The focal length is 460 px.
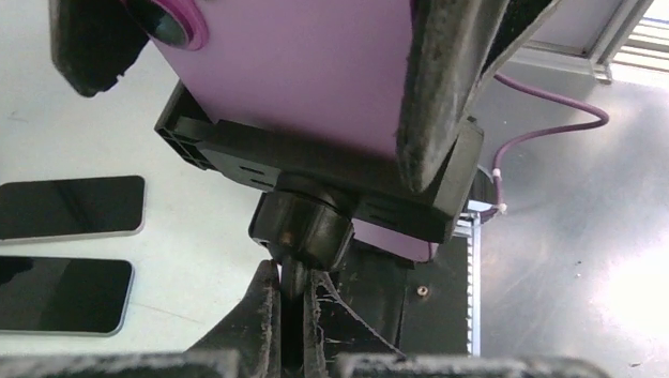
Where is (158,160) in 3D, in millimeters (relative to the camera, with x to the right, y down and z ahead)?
(-192, -31, 492)

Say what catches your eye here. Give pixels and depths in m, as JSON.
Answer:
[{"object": "ball joint", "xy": [302, 225], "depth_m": 0.115}]

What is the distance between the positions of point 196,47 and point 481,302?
38.6 cm

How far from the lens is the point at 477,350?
0.392m

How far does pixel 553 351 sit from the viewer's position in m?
0.400

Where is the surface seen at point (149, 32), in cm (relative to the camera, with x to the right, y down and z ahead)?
(-4.0, -3.4, 9.9)

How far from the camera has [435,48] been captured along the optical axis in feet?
0.215

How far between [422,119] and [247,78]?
5.0 cm

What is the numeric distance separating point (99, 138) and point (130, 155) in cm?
4.7

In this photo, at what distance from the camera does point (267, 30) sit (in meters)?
0.089

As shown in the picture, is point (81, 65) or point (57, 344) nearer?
point (81, 65)

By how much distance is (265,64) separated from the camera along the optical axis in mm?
98

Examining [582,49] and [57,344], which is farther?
[582,49]

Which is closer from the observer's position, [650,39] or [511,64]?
[511,64]

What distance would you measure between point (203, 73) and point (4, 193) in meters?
0.446

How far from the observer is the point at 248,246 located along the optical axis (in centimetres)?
43.7

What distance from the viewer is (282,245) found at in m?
0.115

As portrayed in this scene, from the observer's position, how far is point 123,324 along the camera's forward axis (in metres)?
0.376
